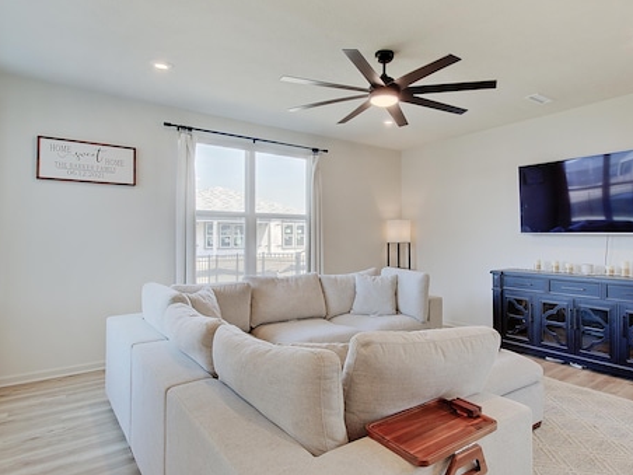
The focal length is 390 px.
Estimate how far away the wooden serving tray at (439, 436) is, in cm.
119.2
